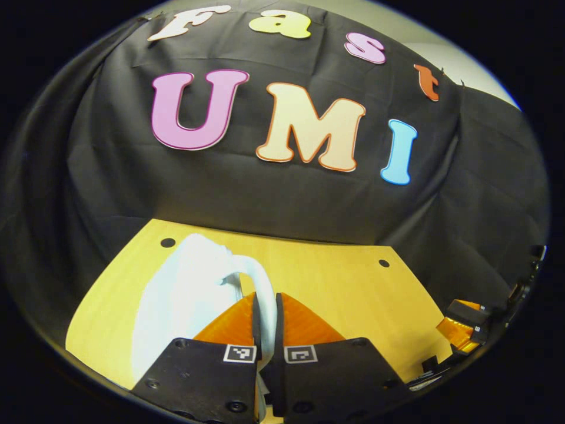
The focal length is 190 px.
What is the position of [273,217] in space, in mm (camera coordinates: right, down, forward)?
(-31, 22, 650)

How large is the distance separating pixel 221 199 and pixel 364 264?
57.3cm

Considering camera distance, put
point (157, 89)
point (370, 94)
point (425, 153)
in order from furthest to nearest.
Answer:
point (425, 153)
point (370, 94)
point (157, 89)

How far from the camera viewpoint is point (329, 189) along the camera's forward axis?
609 millimetres

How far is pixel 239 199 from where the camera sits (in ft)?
1.972

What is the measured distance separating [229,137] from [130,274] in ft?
1.737

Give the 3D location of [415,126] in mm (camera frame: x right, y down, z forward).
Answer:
(533, -381, 532)

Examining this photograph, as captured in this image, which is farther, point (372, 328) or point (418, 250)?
point (418, 250)

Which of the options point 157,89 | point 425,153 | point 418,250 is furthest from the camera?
point 418,250

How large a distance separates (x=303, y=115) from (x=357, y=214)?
441mm

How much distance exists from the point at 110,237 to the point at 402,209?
4.310 ft

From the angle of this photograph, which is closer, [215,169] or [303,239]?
[215,169]

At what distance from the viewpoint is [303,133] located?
0.510m

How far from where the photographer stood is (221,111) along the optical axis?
0.433 m

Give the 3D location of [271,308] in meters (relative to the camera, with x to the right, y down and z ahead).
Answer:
(-0.007, 0.072, 0.108)

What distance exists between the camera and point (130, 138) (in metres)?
0.425

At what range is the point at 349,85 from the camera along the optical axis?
45.1 cm

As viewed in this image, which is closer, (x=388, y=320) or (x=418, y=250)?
(x=388, y=320)

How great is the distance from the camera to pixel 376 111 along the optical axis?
0.503 metres

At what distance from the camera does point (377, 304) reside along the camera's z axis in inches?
17.88

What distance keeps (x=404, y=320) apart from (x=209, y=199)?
0.777 m

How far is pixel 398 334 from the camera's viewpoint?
0.343 metres

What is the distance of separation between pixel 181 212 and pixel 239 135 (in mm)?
374
